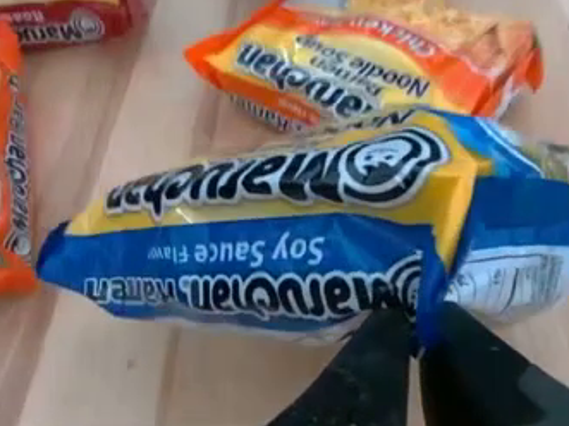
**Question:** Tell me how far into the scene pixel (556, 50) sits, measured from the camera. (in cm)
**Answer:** roughly 28.2 cm

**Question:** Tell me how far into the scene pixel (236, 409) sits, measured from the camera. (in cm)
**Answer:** roughly 18.1 cm

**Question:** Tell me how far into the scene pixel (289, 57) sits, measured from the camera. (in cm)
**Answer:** roughly 24.1 cm

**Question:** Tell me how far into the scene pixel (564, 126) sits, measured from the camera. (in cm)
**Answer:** roughly 24.7 cm

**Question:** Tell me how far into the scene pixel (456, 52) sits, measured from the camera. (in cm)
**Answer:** roughly 22.9 cm

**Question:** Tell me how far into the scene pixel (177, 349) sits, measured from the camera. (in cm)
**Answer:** roughly 19.6 cm

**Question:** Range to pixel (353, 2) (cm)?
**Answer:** roughly 26.9 cm

